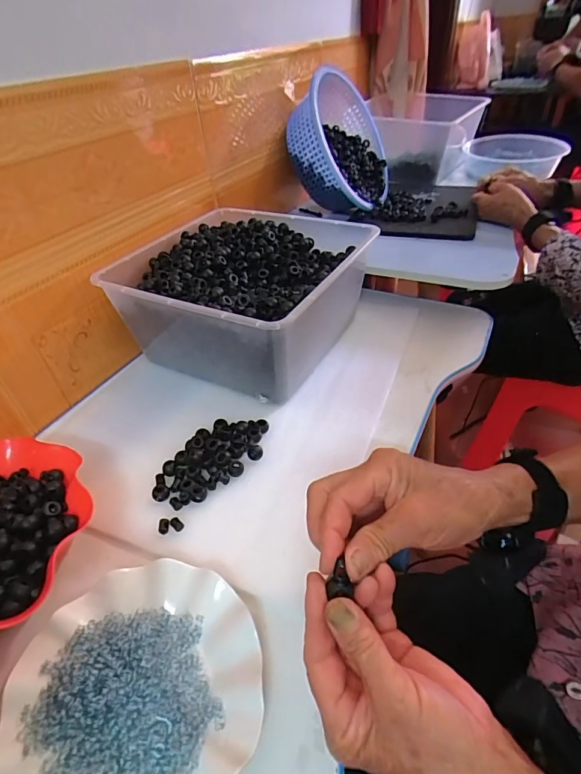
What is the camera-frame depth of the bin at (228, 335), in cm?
61.5
